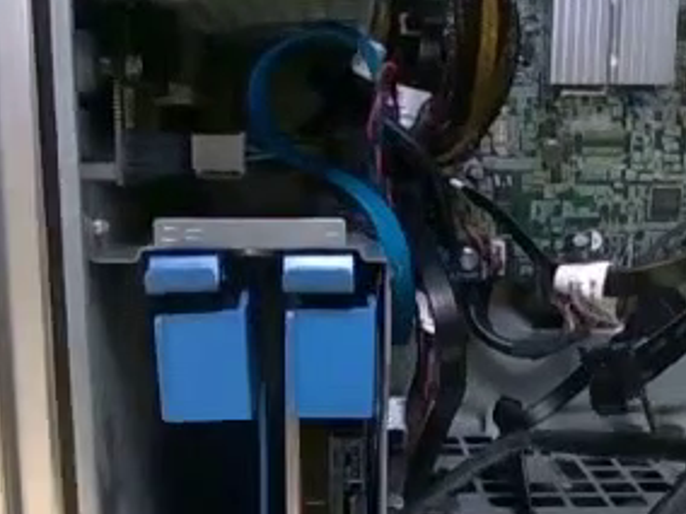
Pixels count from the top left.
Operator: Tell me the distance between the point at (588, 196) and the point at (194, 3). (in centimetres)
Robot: 17.9 cm
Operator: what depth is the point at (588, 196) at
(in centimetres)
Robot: 35.4 cm
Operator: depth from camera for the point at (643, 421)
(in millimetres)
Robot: 361 mm
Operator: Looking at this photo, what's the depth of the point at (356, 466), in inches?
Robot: 9.1 in
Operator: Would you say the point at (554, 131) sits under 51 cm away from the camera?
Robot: yep
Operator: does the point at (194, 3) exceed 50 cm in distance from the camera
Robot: nope
